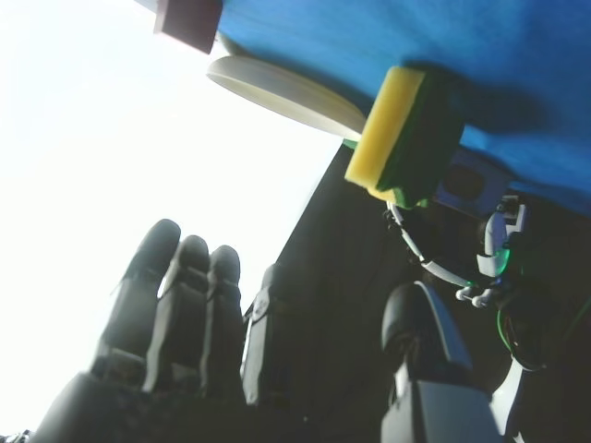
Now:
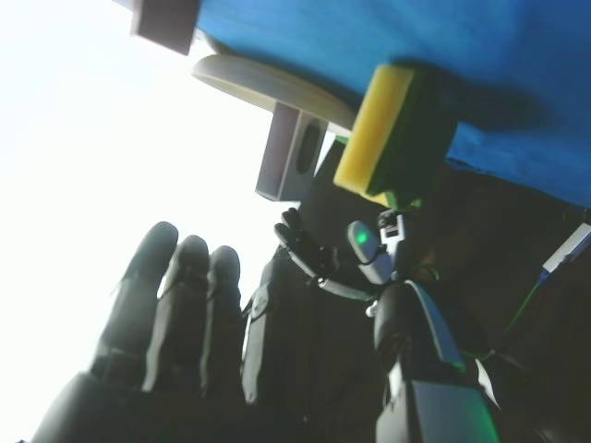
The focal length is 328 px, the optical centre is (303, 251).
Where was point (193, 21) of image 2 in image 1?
[216, 21]
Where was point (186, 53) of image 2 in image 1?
[208, 51]
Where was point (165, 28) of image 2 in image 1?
[189, 26]
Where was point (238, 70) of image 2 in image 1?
[253, 71]
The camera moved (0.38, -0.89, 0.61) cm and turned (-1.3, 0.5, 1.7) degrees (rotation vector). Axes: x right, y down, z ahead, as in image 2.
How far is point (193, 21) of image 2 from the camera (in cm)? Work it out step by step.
Match in image 1: (216, 21)
Lens distortion: too large to triangulate
Depth ≈ 16.3 cm
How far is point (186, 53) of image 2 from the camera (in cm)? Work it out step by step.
Match in image 1: (208, 51)
Lens distortion: too large to triangulate
Depth ≈ 16.7 cm
